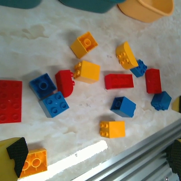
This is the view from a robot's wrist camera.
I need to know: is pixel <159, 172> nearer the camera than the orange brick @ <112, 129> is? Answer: No.
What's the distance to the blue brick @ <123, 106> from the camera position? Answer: 30.2 centimetres.
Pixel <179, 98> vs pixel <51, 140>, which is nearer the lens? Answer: Pixel <51, 140>.
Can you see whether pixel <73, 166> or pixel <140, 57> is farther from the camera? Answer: Pixel <140, 57>.
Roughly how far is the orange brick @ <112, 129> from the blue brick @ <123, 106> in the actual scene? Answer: 5.3 centimetres.
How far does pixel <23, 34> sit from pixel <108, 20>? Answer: 20.2 centimetres.
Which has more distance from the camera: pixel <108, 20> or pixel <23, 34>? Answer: Pixel <108, 20>.
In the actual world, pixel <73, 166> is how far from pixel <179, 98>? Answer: 25.5 centimetres.
